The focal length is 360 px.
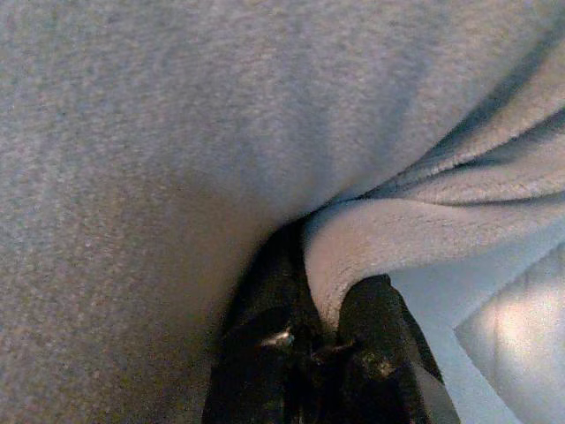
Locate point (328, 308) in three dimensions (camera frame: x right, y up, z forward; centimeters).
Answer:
(0.8, -1.8, 6.4)

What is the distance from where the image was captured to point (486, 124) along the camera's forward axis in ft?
0.220

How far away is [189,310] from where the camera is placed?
6.1 centimetres

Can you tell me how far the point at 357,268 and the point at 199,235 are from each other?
0.028 meters

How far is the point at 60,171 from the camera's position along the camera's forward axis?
1.97 inches

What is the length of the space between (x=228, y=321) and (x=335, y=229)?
2.7cm

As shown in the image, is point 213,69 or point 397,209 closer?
point 213,69

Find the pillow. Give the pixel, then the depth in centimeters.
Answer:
(424, 230), 6.9 centimeters

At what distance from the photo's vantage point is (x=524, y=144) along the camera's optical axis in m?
0.070

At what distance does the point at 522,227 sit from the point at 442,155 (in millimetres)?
21

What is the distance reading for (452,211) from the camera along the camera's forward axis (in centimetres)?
7.1

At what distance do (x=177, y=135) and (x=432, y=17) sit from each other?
41 mm

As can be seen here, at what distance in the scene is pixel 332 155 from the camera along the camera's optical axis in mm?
61

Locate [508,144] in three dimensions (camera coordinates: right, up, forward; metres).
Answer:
(0.044, 0.013, 0.070)

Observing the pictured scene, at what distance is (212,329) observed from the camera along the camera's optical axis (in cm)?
6.7

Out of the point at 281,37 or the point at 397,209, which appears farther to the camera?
the point at 397,209

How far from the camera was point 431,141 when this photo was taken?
0.064 metres
